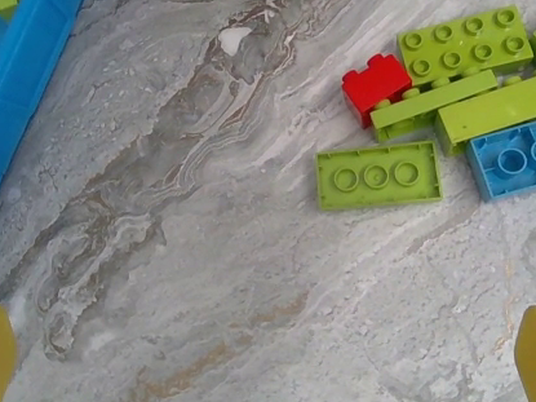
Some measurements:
**Suppose two copies of the studs-up brick @ (488, 40) slid sideways at the same speed in opposite directions. Which way, left or right, is the one that exits the photo last going?**
left

**The studs-up brick @ (488, 40) should sit in the middle of the final image. Trimming is not allowed, only adding canvas: which side, left or right?**
right

